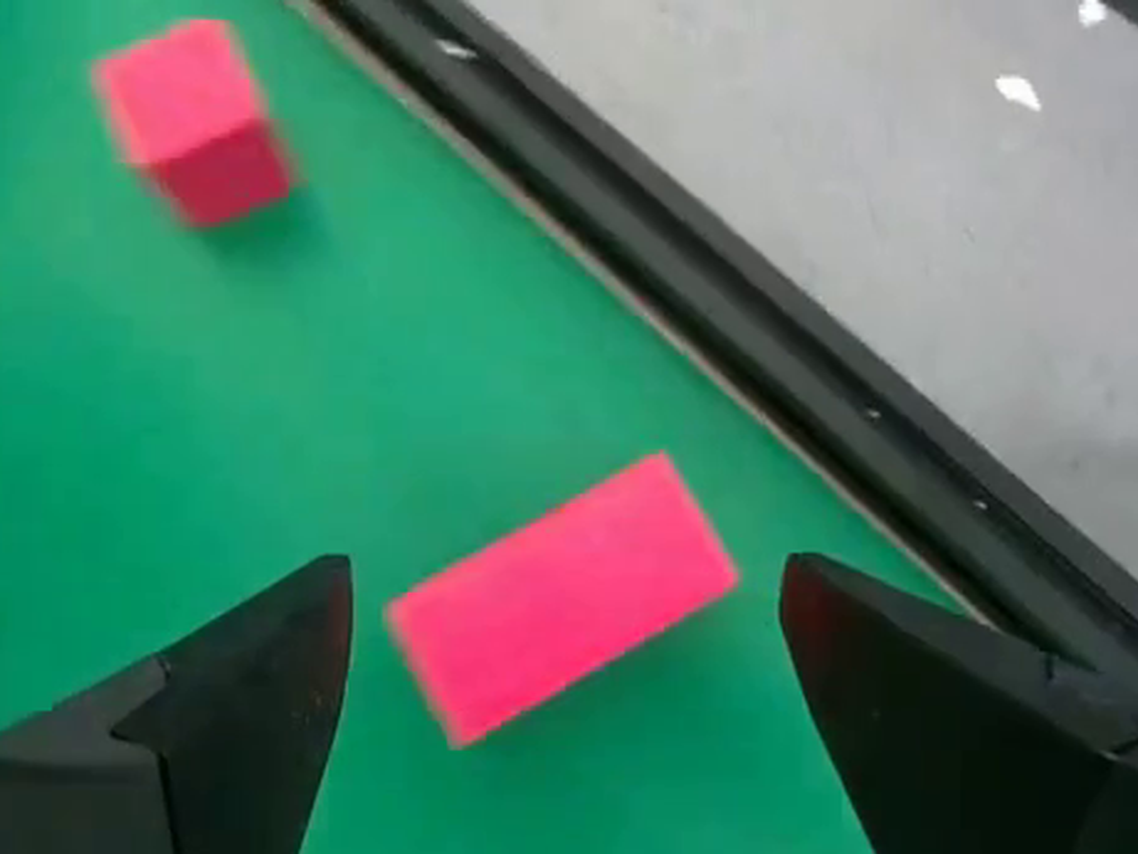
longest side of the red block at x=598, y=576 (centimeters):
6.2
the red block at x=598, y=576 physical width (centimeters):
2.9
